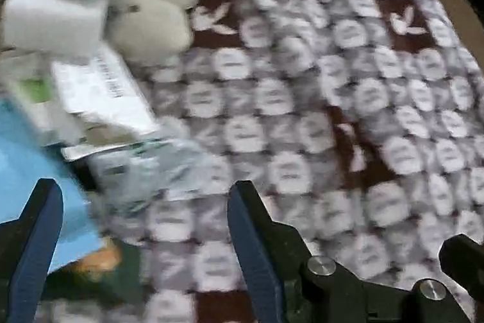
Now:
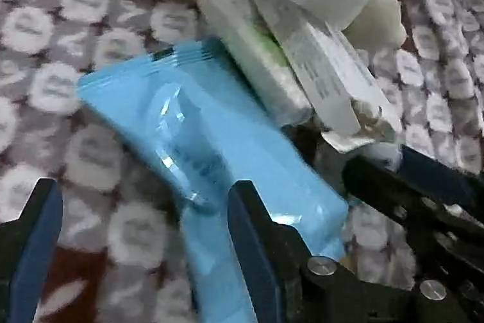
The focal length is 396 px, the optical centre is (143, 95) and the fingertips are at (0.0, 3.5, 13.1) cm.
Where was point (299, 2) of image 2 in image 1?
[39, 49]
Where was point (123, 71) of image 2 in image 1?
out of view
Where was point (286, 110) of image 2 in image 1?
[38, 136]
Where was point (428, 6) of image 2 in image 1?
out of view
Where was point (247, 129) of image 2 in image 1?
[7, 155]
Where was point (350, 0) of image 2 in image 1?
[77, 32]
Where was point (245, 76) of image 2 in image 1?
[22, 116]
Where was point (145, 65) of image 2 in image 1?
out of view
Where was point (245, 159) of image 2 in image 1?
out of view
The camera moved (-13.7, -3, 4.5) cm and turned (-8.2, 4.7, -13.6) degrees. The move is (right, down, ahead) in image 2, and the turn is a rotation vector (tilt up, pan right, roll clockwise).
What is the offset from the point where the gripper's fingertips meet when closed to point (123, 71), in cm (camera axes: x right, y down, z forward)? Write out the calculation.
In image 1: out of view, so can't triangulate
Depth by eye ≈ 16.4 cm
Right of the camera = (x - centre x) · depth / focal length = (123 - 143) · 16.4 / 396 = -0.8 cm
Down from the camera = (y - centre y) · depth / focal length = (71 - 95) · 16.4 / 396 = -1.0 cm
From the fingertips = (right, down, depth) - fingertips = (-0.8, -1.0, 16.4) - (0.0, 3.5, 13.1) = (-0.8, -4.5, 3.3) cm
Between the fingers? no
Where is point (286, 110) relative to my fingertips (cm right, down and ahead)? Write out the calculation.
In image 1: (38, 136)
Lens distortion: small
With the camera's turn undone = (38, 136) rotated by (8.2, -4.7, 13.6) degrees = (2, 50)
Shift in x = 2 - 286 = -284 px
Pixels from centre = 2 - 143 = -141 px
Depth = (focal length · move right - pixels from centre · move ahead) / shift = (396 · (-13.7) - (-141) · 4.5) / (-284) = (-5425.2 - (-634.5)) / (-284) = -4790.7 / (-284) = 16.9 cm
Right of the camera ≈ 6.4 cm
Down from the camera ≈ 0.7 cm
From the fingertips = (right, down, depth) - fingertips = (6.4, 0.7, 16.9) - (0.0, 3.5, 13.1) = (6.4, -2.8, 3.8) cm
Between the fingers? no
